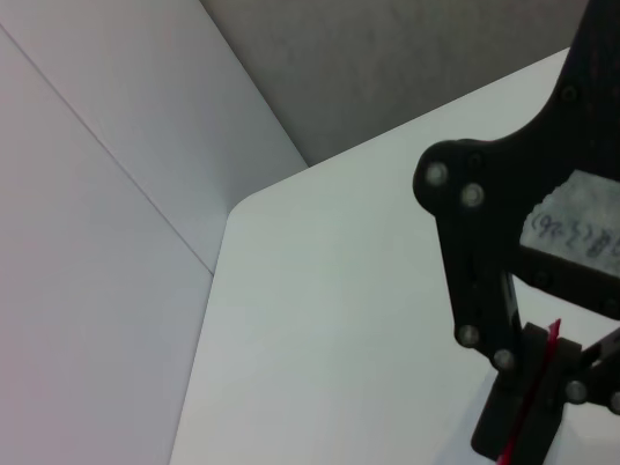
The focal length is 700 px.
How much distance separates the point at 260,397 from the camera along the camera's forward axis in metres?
0.509

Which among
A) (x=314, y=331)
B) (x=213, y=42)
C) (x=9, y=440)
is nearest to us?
(x=9, y=440)

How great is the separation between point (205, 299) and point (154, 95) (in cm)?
18.8

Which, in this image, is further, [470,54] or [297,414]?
[470,54]

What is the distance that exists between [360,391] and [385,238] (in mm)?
141

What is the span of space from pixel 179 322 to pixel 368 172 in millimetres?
213

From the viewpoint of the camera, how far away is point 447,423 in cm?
40.6

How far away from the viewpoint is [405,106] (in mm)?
844

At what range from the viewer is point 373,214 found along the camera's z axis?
0.588 meters

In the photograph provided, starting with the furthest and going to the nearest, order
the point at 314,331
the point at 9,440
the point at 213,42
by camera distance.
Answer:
the point at 213,42
the point at 314,331
the point at 9,440

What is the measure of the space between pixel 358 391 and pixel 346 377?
17mm

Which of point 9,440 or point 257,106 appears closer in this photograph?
point 9,440

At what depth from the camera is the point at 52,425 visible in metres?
0.434

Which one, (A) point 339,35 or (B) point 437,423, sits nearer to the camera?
(B) point 437,423

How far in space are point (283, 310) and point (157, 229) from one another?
0.414 ft

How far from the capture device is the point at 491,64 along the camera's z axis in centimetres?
80.0

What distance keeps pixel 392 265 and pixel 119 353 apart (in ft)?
0.685

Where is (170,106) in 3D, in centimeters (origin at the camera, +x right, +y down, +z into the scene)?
(-12.9, -11.6, 65.5)

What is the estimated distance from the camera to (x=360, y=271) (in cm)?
54.7

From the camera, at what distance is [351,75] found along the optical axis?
0.820 m

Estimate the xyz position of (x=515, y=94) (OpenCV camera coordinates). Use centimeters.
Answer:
(17.4, -11.7, 60.1)

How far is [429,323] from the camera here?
18.47 inches

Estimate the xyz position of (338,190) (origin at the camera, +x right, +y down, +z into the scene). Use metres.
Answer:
(0.026, -0.039, 0.647)
